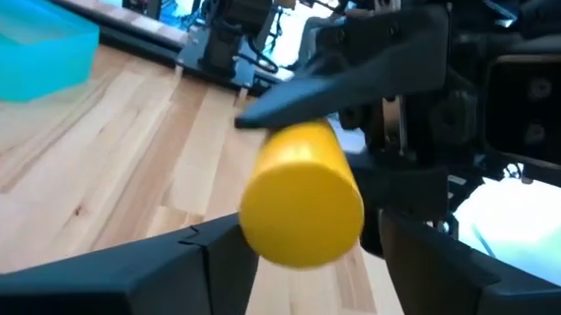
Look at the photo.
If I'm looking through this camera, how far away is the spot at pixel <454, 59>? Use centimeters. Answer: 13.3 cm
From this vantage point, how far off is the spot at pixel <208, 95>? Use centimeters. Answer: 50.5 cm
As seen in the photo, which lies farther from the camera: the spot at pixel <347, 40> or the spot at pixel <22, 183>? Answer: the spot at pixel <22, 183>
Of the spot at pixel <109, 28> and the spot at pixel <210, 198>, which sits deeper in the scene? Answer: the spot at pixel <109, 28>
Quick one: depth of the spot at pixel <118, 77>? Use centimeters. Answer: 45.3 cm
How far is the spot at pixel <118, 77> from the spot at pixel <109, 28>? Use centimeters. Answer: 13.9 cm
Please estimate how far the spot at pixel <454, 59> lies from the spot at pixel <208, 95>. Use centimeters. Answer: 41.9 cm
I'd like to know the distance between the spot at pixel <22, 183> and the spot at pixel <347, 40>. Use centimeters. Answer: 28.9 cm
